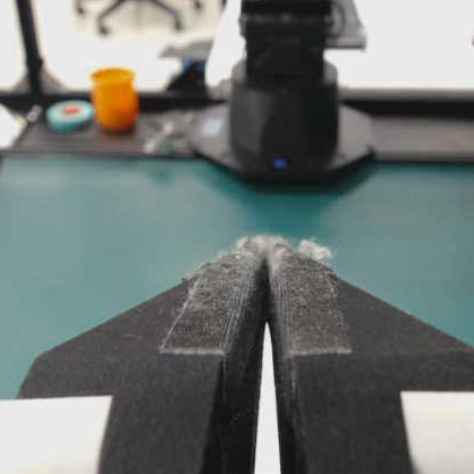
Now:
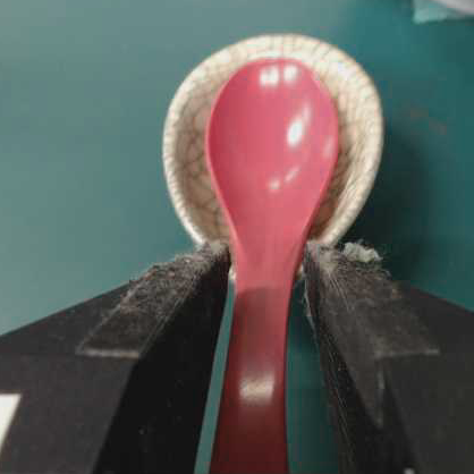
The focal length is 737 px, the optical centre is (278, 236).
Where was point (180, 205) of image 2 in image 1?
out of view
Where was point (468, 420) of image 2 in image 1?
on the gripper
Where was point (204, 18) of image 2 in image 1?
out of view
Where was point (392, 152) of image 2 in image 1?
out of view
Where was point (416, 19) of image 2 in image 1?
out of view
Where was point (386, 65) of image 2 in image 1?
out of view
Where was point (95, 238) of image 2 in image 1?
out of view
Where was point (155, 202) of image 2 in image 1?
out of view
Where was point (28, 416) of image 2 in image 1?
on the gripper
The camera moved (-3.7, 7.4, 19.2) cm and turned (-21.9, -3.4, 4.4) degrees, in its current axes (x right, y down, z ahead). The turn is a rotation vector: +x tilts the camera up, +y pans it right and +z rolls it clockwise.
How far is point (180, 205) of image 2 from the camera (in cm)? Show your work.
In image 1: out of view, so can't triangulate
Estimated depth ~ 20.7 cm
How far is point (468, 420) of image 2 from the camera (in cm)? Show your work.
In image 1: it moves with the camera, so can't triangulate
Estimated depth ~ 8.1 cm
